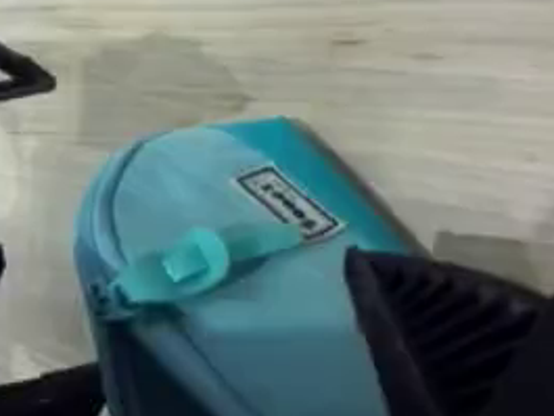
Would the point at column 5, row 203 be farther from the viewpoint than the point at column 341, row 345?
yes
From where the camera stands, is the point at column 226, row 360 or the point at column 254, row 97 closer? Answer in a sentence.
The point at column 226, row 360 is closer.
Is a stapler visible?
no
